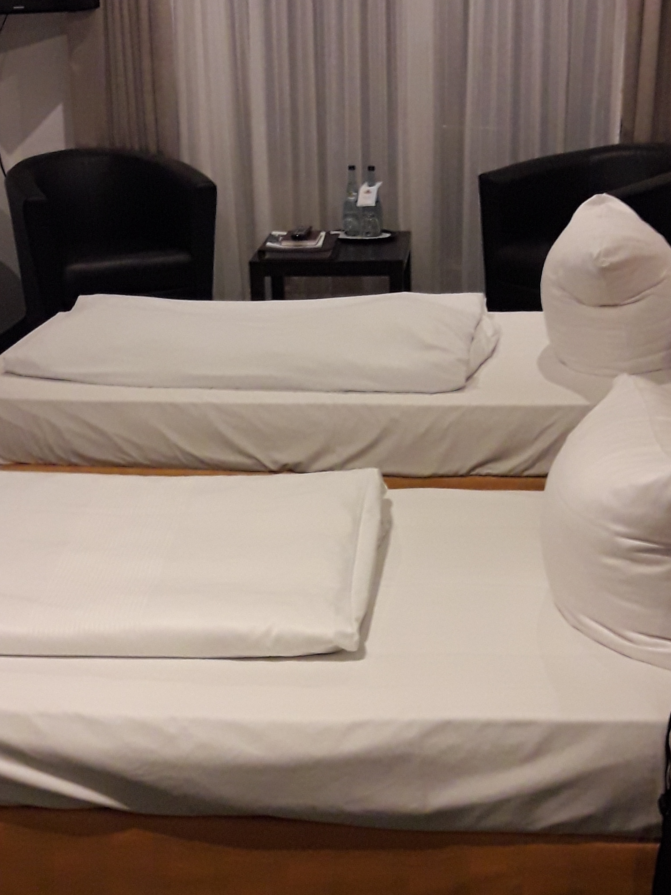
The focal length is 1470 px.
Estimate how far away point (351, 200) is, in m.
5.57
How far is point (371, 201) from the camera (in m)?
5.53
